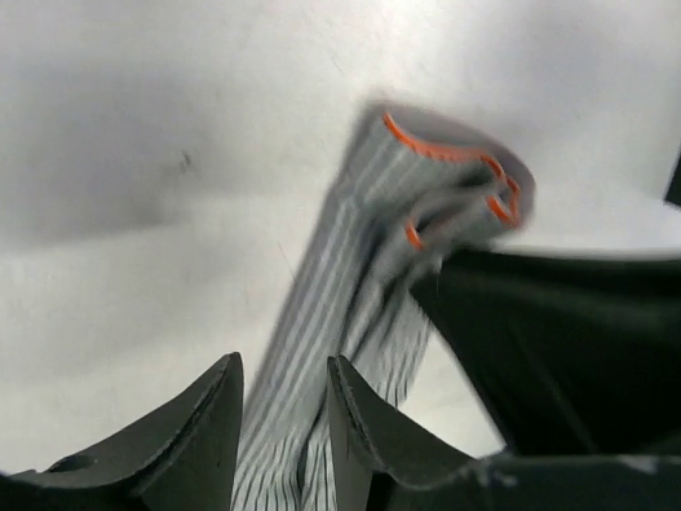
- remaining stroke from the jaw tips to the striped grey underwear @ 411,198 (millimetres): 109
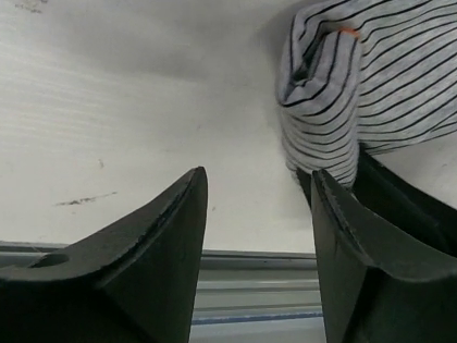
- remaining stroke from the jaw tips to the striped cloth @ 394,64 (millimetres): 64
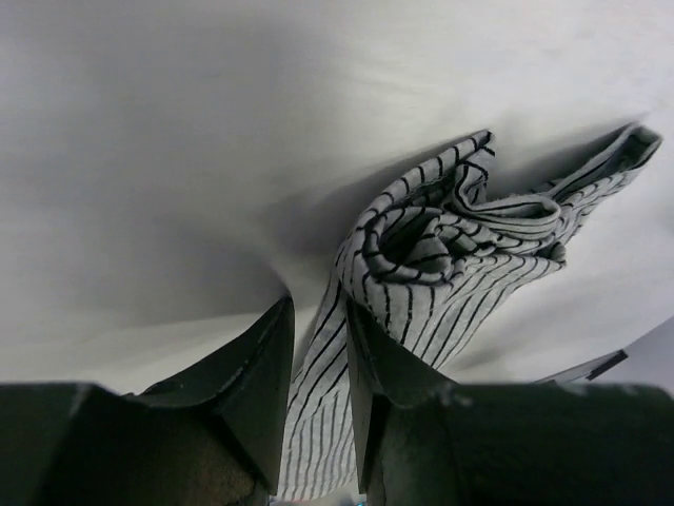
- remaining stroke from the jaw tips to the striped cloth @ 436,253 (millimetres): 7
